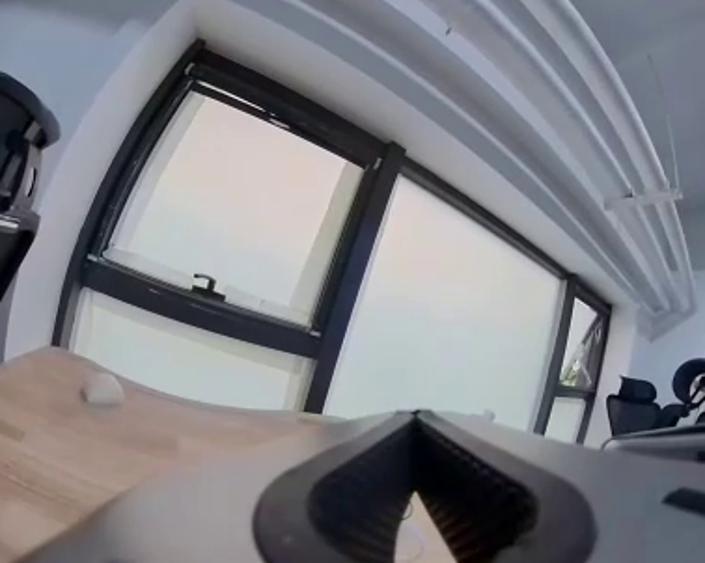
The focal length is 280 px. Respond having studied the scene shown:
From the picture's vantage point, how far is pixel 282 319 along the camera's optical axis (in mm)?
997

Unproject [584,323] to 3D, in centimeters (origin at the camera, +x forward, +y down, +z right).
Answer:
(180.0, 36.0, 187.2)

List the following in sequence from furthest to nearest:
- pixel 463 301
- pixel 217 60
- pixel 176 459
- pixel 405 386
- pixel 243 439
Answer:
1. pixel 463 301
2. pixel 405 386
3. pixel 217 60
4. pixel 243 439
5. pixel 176 459

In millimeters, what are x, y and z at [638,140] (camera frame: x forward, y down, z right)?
(670, -560, 1078)

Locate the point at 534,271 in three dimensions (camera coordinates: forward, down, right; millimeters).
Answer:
(1569, -65, 1164)

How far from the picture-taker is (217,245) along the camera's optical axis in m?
0.935

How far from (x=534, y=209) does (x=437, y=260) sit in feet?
1.765

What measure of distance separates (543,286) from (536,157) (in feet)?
3.063

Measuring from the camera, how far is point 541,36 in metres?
0.583

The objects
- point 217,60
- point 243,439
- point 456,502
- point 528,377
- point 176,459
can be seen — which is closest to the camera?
point 456,502

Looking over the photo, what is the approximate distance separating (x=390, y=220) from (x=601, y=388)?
8.140 feet

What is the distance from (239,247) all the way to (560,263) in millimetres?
1912

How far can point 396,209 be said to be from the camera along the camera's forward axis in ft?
3.914

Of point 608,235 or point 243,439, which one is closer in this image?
point 243,439

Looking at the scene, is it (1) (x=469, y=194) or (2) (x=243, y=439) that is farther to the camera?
(1) (x=469, y=194)

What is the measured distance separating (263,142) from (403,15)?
65.2cm

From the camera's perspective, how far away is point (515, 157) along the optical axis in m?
1.029

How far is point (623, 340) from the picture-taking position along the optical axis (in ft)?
5.874

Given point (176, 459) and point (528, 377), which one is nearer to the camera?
point (176, 459)

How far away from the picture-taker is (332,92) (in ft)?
2.972

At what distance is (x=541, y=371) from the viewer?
63.69 inches

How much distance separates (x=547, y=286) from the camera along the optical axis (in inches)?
64.26

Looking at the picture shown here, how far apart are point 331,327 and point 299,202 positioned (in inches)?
18.59
